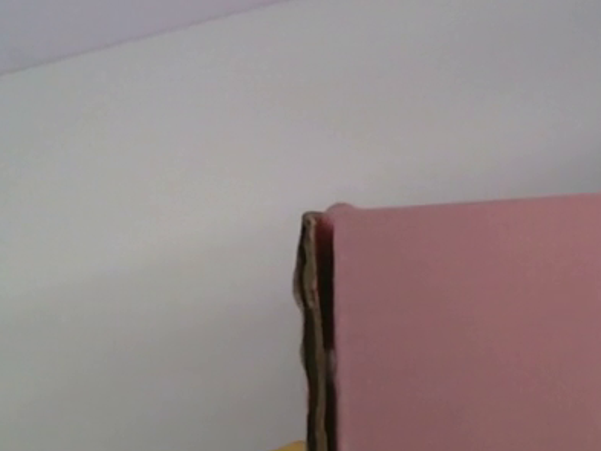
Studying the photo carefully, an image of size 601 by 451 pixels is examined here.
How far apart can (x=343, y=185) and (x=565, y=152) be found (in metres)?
0.12

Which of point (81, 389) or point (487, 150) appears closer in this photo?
point (81, 389)

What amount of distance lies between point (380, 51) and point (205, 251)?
7.77 inches

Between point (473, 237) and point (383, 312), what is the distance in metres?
0.02

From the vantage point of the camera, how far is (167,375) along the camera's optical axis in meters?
0.24

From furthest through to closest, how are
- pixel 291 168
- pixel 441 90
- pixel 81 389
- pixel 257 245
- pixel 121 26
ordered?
pixel 121 26 → pixel 441 90 → pixel 291 168 → pixel 257 245 → pixel 81 389

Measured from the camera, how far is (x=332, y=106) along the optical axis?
1.180 feet

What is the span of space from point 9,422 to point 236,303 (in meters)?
0.10

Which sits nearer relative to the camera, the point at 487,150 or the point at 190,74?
the point at 487,150

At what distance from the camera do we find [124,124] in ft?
1.21

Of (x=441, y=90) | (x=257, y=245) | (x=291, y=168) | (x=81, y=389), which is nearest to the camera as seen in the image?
(x=81, y=389)

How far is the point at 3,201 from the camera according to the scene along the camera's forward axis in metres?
0.33

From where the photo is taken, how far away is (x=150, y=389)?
9.20 inches

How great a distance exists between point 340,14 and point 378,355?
0.41 meters

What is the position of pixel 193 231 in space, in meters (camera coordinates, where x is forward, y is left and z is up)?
(0.295, 0.052, -0.003)

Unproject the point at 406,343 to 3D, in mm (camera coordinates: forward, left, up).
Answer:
(67, -12, -13)

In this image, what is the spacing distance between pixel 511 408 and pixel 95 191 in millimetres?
296

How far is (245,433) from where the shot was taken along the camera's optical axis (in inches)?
8.49

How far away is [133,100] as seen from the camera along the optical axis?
387mm

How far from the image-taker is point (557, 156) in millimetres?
307

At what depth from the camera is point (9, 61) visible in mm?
431

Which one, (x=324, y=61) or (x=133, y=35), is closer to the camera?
(x=324, y=61)

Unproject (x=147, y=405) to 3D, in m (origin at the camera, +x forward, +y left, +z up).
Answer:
(0.228, 0.058, -0.069)
